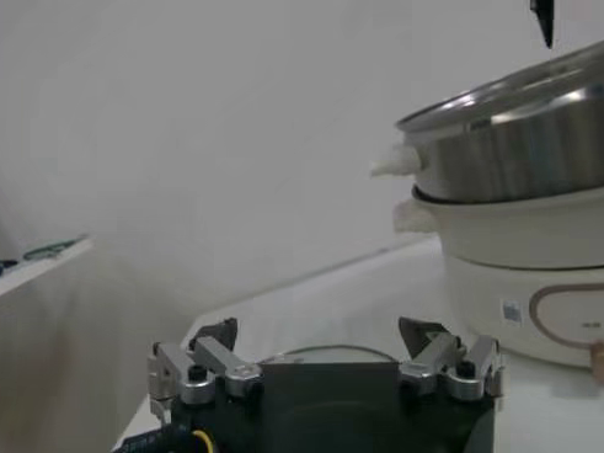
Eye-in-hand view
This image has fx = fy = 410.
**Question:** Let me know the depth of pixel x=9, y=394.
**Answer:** 870 millimetres

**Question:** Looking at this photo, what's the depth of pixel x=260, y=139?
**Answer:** 700 millimetres

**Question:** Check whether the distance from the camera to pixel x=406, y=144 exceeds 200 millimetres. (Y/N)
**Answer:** Y

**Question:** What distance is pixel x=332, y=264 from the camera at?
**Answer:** 742 millimetres

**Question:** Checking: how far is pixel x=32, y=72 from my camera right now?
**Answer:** 703 millimetres

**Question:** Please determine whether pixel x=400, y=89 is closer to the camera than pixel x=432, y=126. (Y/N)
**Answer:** N

